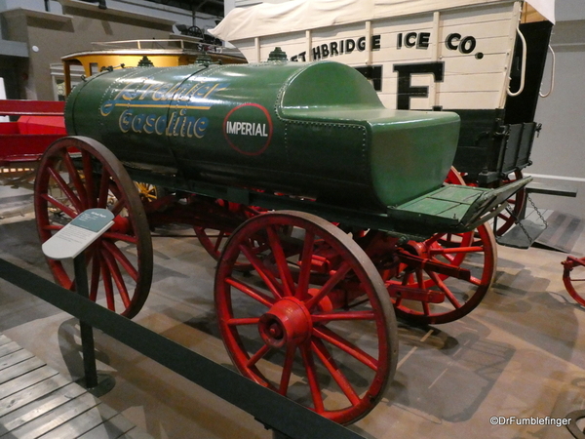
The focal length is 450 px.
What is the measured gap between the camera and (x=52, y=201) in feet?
10.5

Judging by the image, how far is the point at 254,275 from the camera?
4.47 meters

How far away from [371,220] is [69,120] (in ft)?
8.32

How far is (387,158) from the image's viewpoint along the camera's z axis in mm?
2061

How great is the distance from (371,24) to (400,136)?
2.59 meters

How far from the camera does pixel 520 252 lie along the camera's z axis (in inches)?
207

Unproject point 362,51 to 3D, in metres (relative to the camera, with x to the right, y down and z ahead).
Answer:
(0.67, -1.62, 4.34)

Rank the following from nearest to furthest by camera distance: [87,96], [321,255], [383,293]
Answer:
[383,293] → [321,255] → [87,96]

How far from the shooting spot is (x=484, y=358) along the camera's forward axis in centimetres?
305

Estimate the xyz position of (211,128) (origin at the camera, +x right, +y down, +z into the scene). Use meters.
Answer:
(-0.46, -0.51, 2.53)

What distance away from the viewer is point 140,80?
306cm

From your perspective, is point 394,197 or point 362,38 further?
point 362,38

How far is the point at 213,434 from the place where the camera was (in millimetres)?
2336

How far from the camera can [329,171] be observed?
2145mm

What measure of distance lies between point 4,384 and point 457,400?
2532 millimetres

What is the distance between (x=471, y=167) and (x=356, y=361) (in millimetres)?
2111

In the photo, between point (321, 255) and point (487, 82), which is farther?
point (487, 82)

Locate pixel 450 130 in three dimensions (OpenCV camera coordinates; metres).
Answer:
(0.87, -0.49, 2.49)

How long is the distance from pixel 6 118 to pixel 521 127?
8.92 metres

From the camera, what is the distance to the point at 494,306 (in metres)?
3.81

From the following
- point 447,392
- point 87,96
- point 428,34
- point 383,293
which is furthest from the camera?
point 428,34

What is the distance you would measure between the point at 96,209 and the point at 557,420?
2770mm

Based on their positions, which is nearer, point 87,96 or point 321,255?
point 321,255
